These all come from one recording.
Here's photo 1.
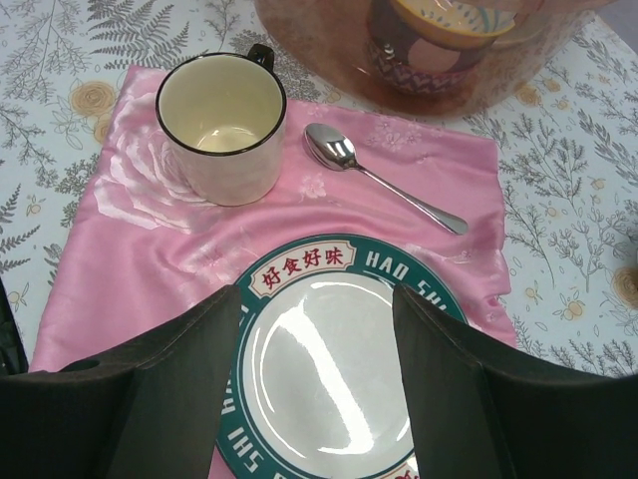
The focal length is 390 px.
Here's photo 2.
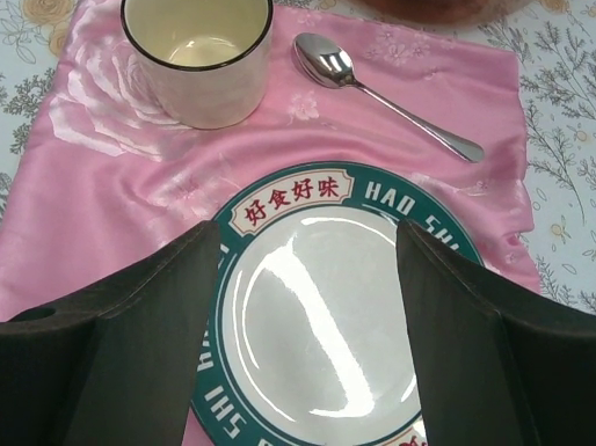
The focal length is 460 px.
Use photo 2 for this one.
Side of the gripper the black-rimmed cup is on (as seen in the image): left
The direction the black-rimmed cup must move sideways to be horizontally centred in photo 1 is right.
